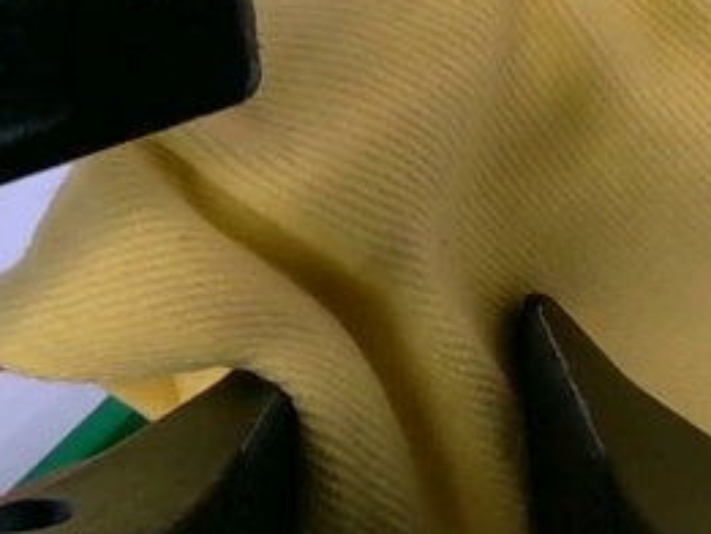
the spot at pixel x=55, y=246 depth estimate = 11.8 cm.
camera depth of the spot at pixel x=617, y=407 = 10.2 cm.
camera range to the spot at pixel x=126, y=510 = 8.0 cm.
closer one (the spot at pixel x=366, y=224, the spot at pixel x=192, y=461) = The spot at pixel x=192, y=461.
